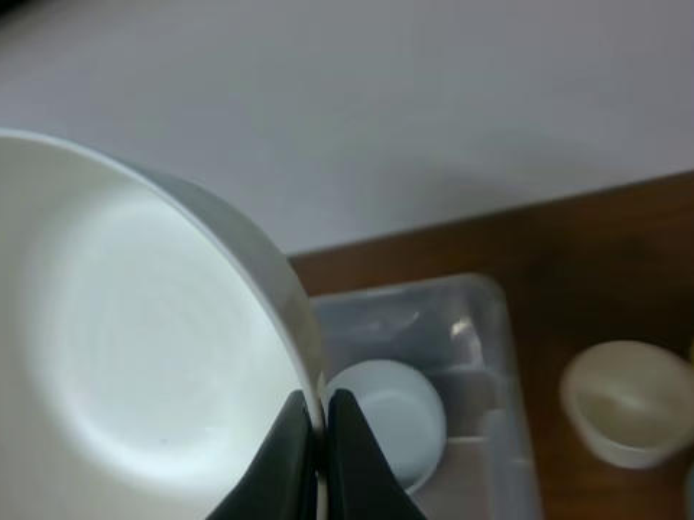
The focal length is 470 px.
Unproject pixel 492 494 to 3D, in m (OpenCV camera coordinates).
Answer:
(0.117, 0.190, 0.386)

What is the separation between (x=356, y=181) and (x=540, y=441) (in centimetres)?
30.2

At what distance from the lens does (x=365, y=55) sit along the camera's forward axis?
0.39 metres

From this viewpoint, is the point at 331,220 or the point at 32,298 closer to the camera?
the point at 32,298

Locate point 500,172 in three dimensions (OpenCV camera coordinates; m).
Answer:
(0.160, -0.092, 0.501)

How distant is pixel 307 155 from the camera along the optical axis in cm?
48.1

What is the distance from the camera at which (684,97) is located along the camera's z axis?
0.43m

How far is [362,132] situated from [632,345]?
286 millimetres

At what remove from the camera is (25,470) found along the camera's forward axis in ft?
0.46

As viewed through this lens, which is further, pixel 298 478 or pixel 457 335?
pixel 457 335

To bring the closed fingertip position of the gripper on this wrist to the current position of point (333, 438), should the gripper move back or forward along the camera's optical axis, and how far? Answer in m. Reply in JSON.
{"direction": "back", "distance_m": 0.020}

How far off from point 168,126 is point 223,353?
380 mm

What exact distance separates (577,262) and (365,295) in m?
0.24

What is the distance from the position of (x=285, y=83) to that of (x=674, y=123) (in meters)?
0.36

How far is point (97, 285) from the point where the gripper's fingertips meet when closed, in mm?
90

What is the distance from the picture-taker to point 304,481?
67 mm

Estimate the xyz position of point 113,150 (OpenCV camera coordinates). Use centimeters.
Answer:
(-24.8, -11.6, 48.0)

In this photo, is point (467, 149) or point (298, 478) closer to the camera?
point (298, 478)

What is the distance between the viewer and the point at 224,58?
1.299 feet

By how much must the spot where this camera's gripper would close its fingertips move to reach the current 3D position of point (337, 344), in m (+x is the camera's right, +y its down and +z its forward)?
(-0.003, 0.044, 0.340)

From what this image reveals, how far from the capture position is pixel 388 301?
0.38 m

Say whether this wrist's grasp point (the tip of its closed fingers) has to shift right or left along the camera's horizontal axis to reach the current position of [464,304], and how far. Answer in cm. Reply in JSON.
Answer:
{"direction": "right", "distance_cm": 9.9}

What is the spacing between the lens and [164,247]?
0.444 ft

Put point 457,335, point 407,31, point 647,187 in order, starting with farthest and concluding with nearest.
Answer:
point 647,187 > point 457,335 > point 407,31

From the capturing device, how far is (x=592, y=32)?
0.38 m

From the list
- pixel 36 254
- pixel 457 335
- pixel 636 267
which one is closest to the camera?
pixel 36 254

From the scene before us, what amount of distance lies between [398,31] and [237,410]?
13.29 inches
